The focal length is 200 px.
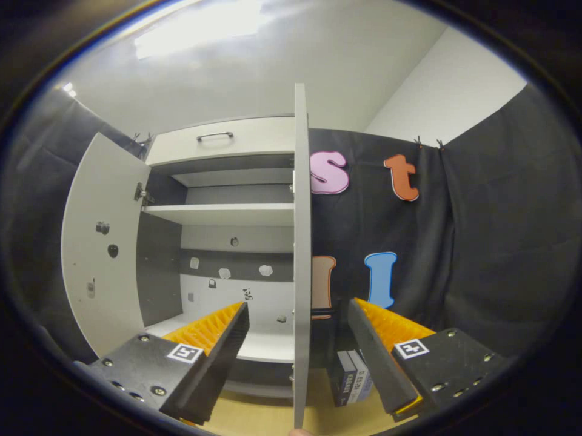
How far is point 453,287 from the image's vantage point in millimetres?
626

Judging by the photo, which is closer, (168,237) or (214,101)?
(168,237)

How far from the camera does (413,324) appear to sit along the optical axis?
8.5 cm

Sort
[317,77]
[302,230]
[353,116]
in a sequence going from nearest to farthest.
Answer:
1. [302,230]
2. [317,77]
3. [353,116]

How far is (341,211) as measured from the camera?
798 millimetres

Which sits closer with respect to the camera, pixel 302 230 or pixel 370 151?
pixel 302 230

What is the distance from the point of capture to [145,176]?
0.488 metres

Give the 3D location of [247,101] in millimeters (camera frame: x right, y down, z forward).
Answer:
(-448, -1346, 1621)

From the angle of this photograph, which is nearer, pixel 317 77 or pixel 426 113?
pixel 426 113

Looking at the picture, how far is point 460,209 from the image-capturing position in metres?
0.692

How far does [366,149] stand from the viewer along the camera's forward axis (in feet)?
2.890

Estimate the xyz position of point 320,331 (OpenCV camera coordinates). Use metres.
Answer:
(0.121, 0.542, 0.686)

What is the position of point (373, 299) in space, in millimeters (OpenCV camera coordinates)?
(350, 395, 715)

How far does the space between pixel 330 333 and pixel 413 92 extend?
2.125 metres

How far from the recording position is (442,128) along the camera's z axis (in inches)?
34.64

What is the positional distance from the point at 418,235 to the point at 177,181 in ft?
3.559

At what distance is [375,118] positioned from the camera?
6.048ft

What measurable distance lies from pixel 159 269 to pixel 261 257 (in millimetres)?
395

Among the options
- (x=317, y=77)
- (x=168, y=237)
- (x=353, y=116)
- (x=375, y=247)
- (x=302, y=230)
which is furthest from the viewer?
(x=353, y=116)

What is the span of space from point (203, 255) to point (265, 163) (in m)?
0.480

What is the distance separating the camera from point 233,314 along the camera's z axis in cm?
12.2

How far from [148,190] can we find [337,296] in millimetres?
843

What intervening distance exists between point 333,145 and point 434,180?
57.8 cm
